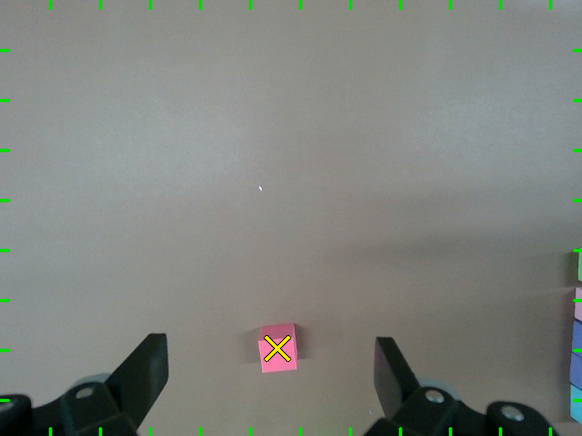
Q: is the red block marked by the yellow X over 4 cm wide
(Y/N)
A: Y
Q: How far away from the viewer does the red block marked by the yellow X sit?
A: Roughly 60.6 cm.
